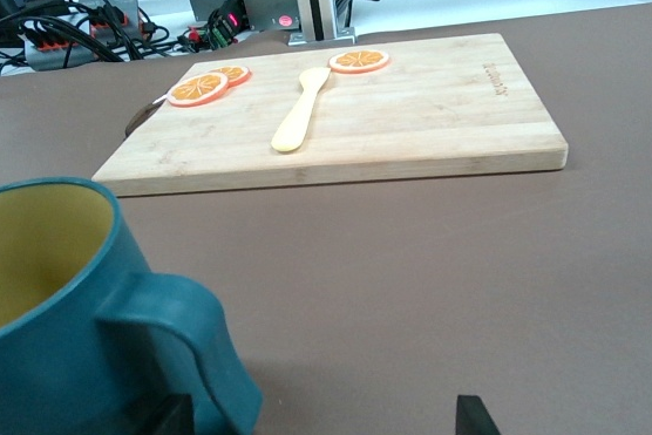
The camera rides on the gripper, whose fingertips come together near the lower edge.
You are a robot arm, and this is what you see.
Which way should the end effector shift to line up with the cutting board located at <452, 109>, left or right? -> right
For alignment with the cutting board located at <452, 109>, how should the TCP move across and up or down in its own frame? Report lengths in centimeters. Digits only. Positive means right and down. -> 8.5, -15.2
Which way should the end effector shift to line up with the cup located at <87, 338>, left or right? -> left
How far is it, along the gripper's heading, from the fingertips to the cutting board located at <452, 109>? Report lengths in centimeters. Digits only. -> 19.3
